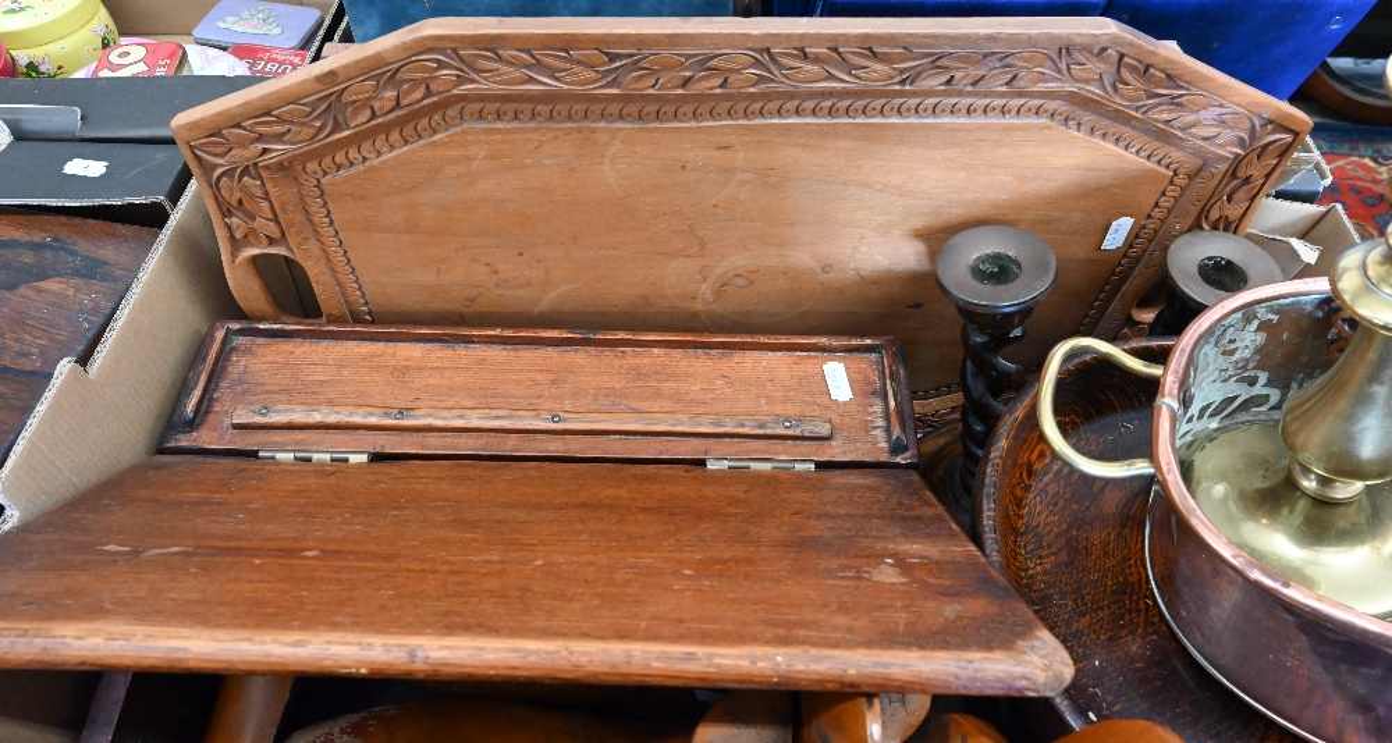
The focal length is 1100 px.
> Guess how far the dark oak candlestick at (989,326) is from the lens.
[A] 63.2 centimeters
[B] 90.4 centimeters
[A] 63.2 centimeters
> The brass handle on pan at (1053,422) is less than 20 centimeters from camera, true?
[A] No
[B] Yes
[A] No
> Which sits closer to the camera, the spot at (54,617) or the spot at (609,402), in this frame?
[A] the spot at (609,402)
[B] the spot at (54,617)
[B] the spot at (54,617)
> Compute the depth of the carved wooden tray at (725,169) in camera coordinates.
[A] 63.6 centimeters
[B] 33.1 centimeters
[C] 122.4 centimeters
[A] 63.6 centimeters
> Checking: how far is the spot at (984,244) from my camera right now?
[A] 64.1 centimeters
[B] 34.6 centimeters
[A] 64.1 centimeters
